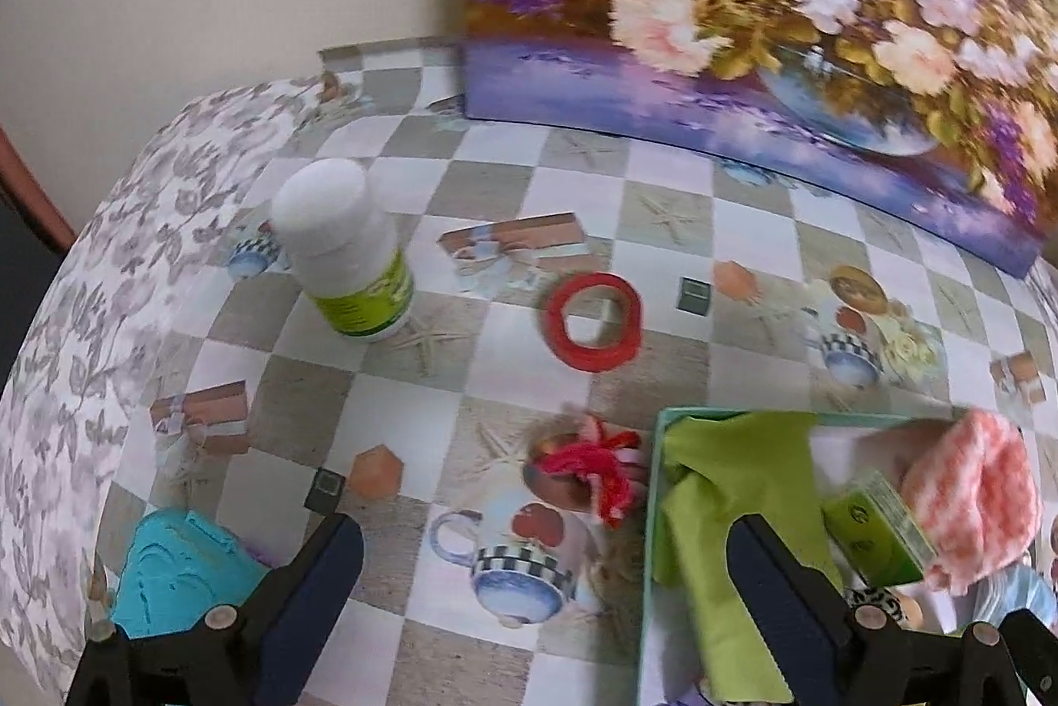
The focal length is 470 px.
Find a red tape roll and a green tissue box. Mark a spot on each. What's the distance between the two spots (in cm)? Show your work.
Red tape roll: pixel (583, 357), depth ≈ 24.6 cm
Green tissue box: pixel (878, 534), depth ≈ 17.4 cm
Difference across the image ≈ 16.3 cm
Depth difference = 24.6 - 17.4 = 7.2 cm
Total distance = √(difference across the image² + depth difference²) = √(16.3² + 7.2²) = 17.8 cm
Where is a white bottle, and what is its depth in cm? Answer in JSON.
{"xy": [341, 243], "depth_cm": 19.0}
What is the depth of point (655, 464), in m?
0.204
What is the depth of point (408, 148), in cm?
33.8
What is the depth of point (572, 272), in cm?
28.3
